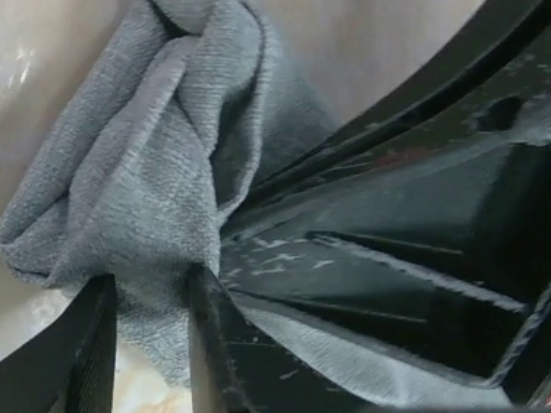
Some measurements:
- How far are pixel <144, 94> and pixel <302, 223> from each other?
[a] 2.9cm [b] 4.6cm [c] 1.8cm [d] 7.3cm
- b
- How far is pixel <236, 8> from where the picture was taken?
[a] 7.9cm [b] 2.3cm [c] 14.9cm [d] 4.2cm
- c
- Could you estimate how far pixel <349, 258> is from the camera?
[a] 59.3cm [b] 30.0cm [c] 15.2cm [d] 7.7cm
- c
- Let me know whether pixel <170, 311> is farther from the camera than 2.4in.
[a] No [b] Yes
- b
